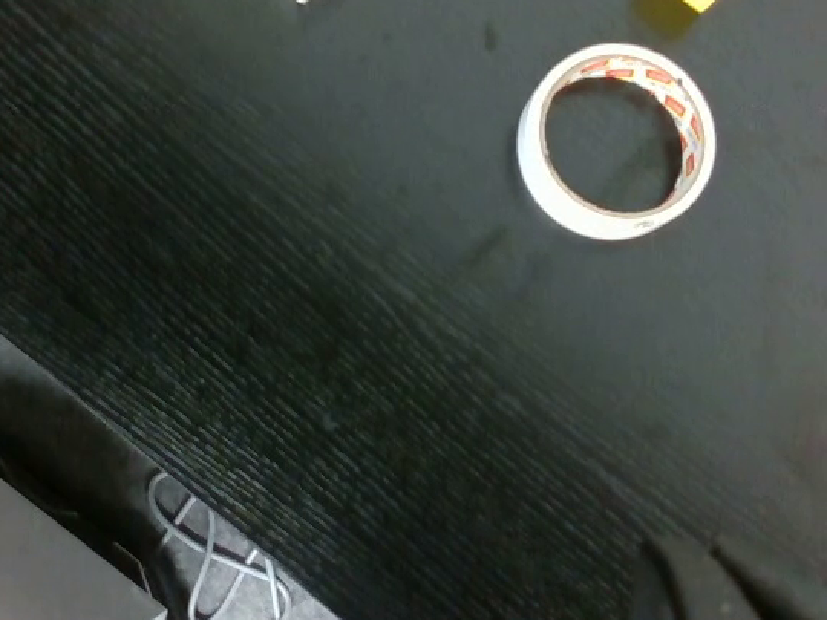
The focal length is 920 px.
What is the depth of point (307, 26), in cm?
46.0
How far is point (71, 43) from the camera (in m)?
0.44
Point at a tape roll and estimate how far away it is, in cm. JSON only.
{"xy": [624, 62], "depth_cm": 46.5}
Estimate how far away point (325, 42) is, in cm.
46.0
